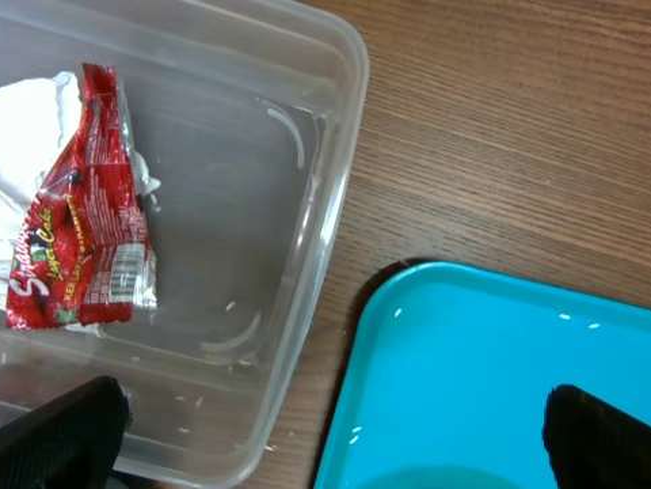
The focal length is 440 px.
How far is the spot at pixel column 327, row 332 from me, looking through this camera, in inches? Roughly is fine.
11
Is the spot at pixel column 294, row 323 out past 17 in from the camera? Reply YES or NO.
NO
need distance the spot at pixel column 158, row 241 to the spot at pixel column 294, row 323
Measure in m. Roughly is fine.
0.10
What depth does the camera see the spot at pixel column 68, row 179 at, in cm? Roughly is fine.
22
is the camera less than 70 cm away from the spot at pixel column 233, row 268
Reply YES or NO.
YES
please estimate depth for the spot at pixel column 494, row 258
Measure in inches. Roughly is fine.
11
